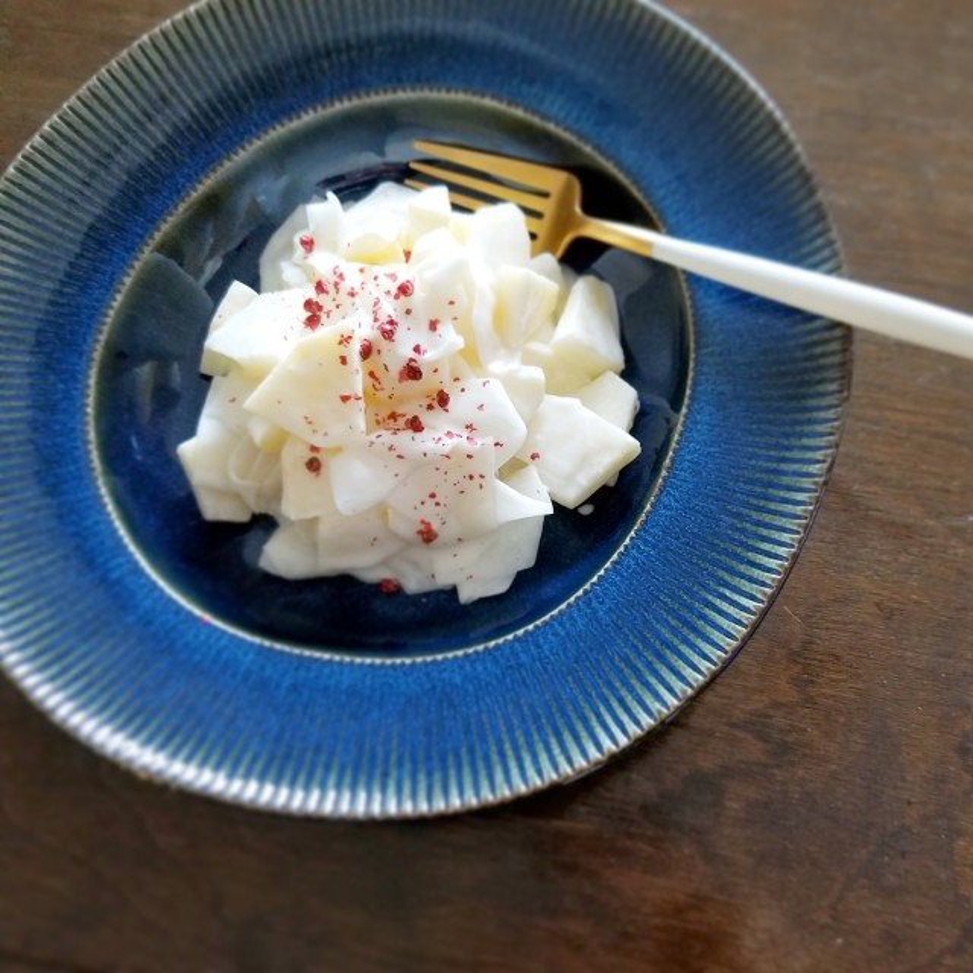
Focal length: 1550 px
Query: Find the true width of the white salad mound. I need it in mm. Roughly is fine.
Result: It's about 120 millimetres across.
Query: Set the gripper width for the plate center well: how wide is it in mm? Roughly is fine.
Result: I'd put it at 166 millimetres.
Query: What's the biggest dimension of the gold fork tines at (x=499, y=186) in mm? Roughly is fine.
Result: Somewhere around 49 millimetres.
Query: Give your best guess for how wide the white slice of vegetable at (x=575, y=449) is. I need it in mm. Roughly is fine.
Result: It measures about 26 millimetres.
